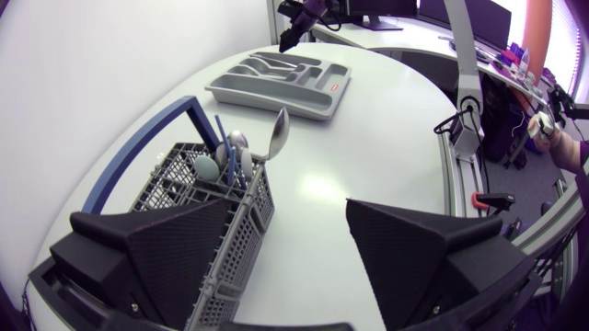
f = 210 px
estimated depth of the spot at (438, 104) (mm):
499
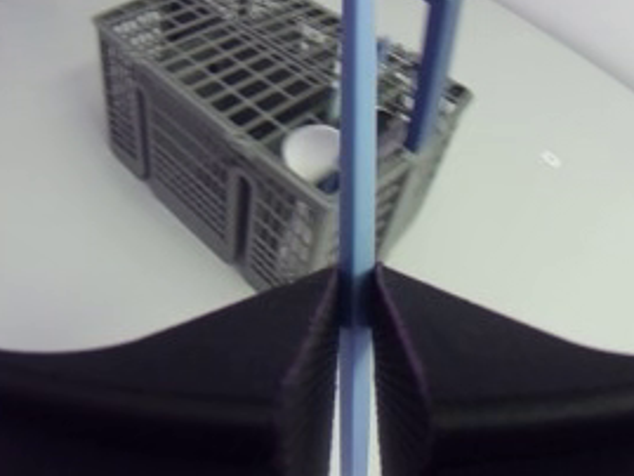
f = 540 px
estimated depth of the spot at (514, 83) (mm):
571
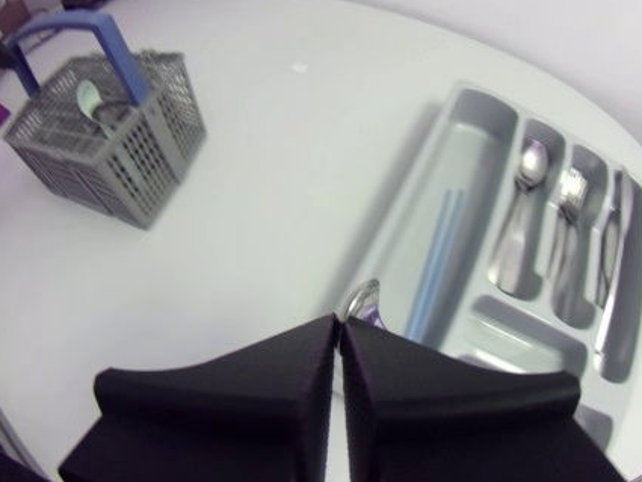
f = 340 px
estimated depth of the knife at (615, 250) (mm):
275
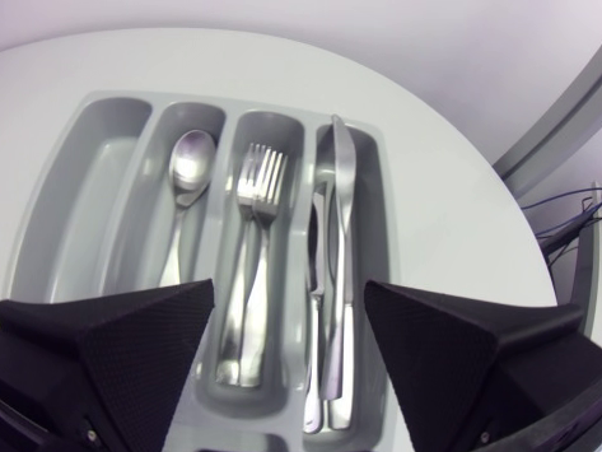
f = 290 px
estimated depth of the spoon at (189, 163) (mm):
230
